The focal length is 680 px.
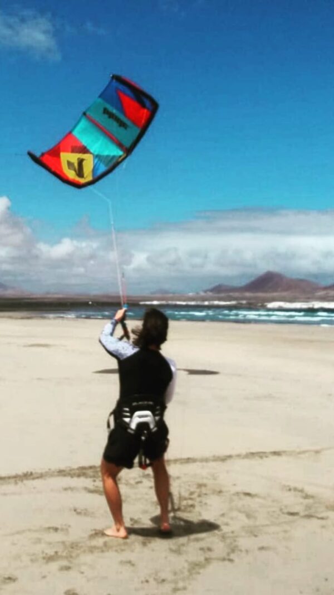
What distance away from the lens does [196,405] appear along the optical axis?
32.0 feet

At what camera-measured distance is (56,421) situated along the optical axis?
333 inches

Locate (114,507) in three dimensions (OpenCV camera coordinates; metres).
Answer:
(-0.36, 1.45, 4.74)

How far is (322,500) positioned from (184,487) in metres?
1.20

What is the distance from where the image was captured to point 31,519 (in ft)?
17.0

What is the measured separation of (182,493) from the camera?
5914 millimetres

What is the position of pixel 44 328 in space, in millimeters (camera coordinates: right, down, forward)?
(-4911, 1225, 27375)

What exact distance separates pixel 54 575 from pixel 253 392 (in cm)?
720

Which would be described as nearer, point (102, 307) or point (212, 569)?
point (212, 569)

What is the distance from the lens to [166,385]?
15.5 feet

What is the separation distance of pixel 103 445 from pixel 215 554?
3.11m

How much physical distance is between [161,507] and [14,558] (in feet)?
3.57

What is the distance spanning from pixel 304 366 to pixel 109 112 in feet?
28.8

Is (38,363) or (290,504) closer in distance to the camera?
(290,504)

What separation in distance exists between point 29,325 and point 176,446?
74.8 feet

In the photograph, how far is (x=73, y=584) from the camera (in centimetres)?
407

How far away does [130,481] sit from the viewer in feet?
20.6

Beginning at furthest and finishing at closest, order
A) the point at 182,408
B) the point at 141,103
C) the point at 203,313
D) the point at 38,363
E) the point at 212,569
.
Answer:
the point at 203,313 → the point at 38,363 → the point at 182,408 → the point at 141,103 → the point at 212,569

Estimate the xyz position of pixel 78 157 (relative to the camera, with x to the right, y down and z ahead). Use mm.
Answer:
(-1093, -1720, 8422)

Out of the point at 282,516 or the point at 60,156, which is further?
the point at 60,156

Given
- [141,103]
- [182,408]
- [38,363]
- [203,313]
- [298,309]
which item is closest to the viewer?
[141,103]

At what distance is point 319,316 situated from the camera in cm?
5166

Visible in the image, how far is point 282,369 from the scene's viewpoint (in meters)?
14.4
